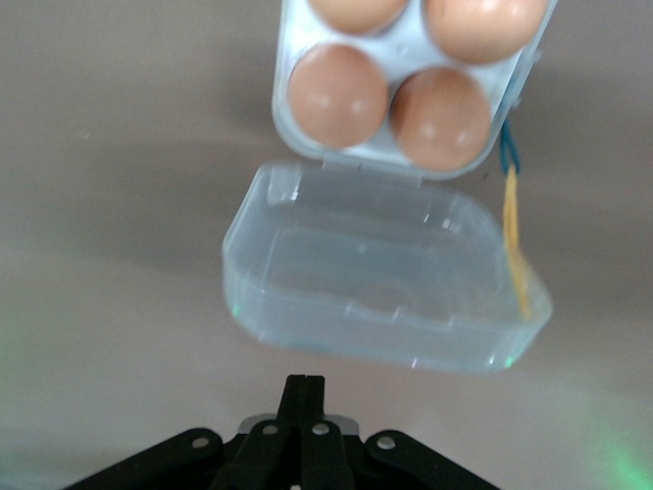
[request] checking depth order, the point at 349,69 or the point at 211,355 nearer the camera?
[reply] the point at 349,69
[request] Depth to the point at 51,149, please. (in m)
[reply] 0.220m
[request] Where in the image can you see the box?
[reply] 291,42
